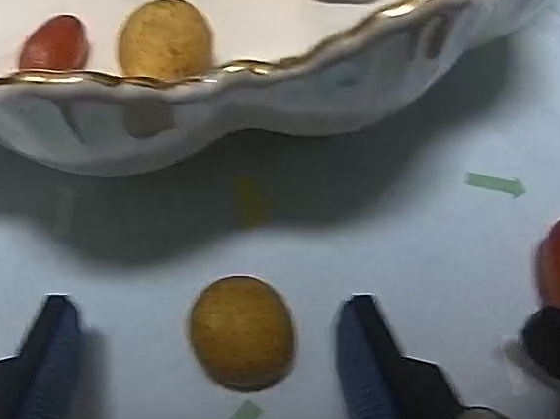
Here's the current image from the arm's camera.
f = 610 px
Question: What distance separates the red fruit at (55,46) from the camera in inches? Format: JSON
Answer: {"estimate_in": 6.8}

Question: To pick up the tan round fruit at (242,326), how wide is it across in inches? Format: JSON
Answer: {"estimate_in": 0.8}

